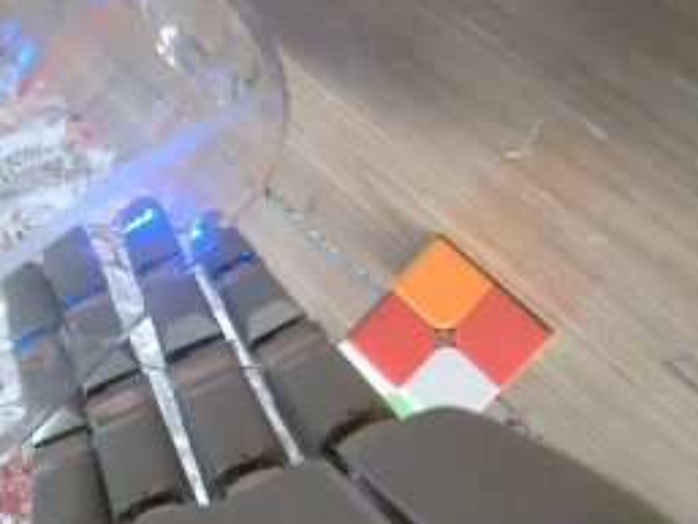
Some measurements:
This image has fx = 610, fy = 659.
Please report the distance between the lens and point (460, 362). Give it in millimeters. 237 millimeters
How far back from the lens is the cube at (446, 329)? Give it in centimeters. 23.9 centimeters
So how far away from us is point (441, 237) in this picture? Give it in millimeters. 246 millimeters
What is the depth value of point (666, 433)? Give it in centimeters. 24.1 centimeters
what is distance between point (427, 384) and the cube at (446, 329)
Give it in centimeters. 1.9 centimeters
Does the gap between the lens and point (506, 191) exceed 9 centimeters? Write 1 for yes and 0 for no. 1
